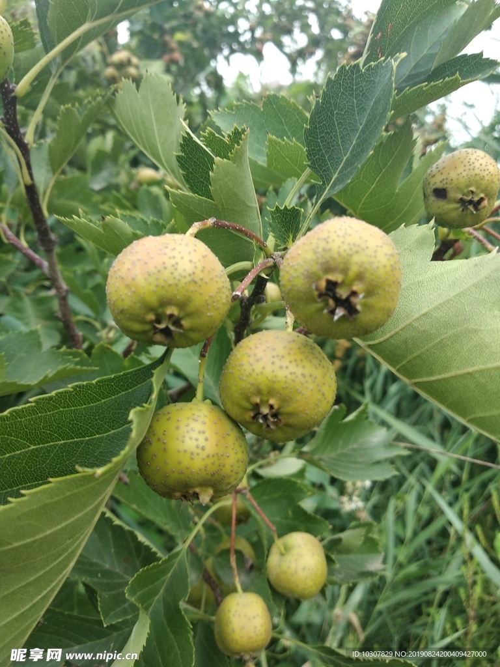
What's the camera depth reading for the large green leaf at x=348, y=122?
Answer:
Maybe 13.2cm.
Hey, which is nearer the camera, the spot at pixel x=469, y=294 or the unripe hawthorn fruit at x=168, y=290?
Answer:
The unripe hawthorn fruit at x=168, y=290 is closer to the camera.
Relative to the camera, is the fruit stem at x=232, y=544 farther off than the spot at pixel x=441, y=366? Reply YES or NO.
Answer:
YES
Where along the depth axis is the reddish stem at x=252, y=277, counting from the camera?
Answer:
It's 12.7cm away.
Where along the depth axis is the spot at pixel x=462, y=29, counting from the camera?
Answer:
It's roughly 14.8cm from the lens.
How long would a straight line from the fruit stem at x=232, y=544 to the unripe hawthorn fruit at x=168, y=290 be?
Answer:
8.8cm or so.
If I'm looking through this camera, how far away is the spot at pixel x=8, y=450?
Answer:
12.4cm from the camera.
